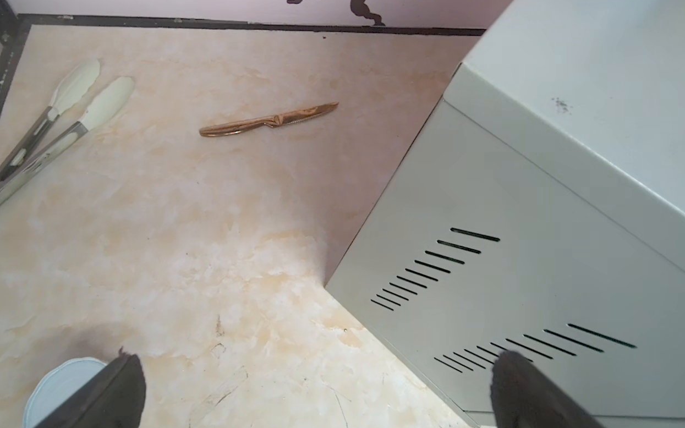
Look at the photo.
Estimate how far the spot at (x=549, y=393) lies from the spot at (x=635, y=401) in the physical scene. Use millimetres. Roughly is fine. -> 198
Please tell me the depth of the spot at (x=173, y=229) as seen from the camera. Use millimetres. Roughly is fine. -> 446
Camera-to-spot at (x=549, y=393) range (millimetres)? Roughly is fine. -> 85
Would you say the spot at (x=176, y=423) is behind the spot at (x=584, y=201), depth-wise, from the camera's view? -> Yes.
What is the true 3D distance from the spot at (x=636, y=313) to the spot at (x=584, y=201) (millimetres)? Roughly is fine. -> 63
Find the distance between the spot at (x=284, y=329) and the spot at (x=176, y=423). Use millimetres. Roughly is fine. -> 133
